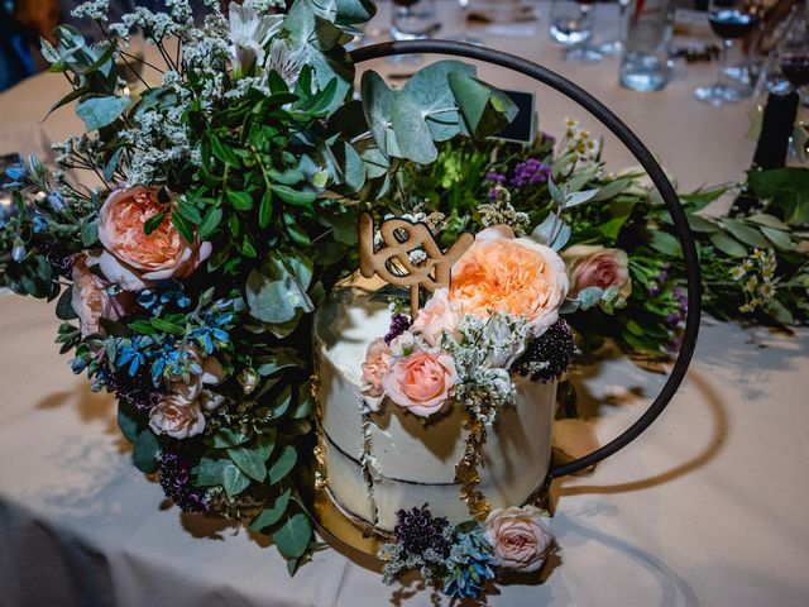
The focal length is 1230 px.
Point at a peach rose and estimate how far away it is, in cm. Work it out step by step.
Location: (511, 278)
Edge pixels: (456, 262), (565, 295)
Apparent size = √((565 - 456)² + (295 - 262)²) = 114 px
True size ≈ 7.4 cm
Distance = focal length · true size / apparent size = 1230 · 7.4 / 114 = 79.8 cm
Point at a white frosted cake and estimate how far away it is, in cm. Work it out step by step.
Location: (408, 436)
Edge pixels: (317, 373), (530, 495)
Apparent size = √((530 - 317)² + (495 - 373)²) = 245 px
True size ≈ 16.8 cm
Distance = focal length · true size / apparent size = 1230 · 16.8 / 245 = 84.3 cm
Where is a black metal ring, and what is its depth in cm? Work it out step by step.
Location: (644, 162)
Edge pixels: (488, 48), (678, 386)
Apparent size = √((678 - 488)² + (386 - 48)²) = 388 px
True size ≈ 25.3 cm
Distance = focal length · true size / apparent size = 1230 · 25.3 / 388 = 80.2 cm
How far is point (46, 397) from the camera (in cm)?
106.3
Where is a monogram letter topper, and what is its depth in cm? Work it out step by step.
Location: (401, 259)
Edge pixels: (359, 242), (450, 268)
Apparent size = √((450 - 359)² + (268 - 242)²) = 95 px
True size ≈ 6.4 cm
Distance = focal length · true size / apparent size = 1230 · 6.4 / 95 = 82.9 cm
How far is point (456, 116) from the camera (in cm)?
81.7
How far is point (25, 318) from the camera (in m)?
1.175
